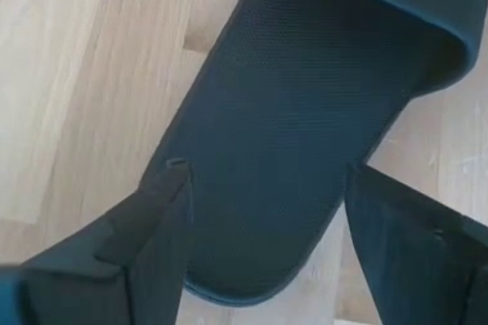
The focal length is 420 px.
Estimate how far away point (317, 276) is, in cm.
19.9
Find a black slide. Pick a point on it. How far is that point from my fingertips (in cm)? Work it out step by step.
Where the fingertips would meet: pixel (276, 187), depth ~ 10.9 cm
Black slide: pixel (353, 31), depth ~ 20.5 cm
Ahead = object depth - fingertip depth = 20.5 - 10.9 = 9.6 cm
Right of the fingertips ~ 4.7 cm
Down from the fingertips ~ -6.0 cm
Total distance = sqrt(ahead**2 + right**2 + down**2) = sqrt(9.6**2 + 4.7**2 + (-6.0)**2) = 12.3 cm
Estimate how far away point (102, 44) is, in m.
0.212
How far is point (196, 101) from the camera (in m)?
0.194
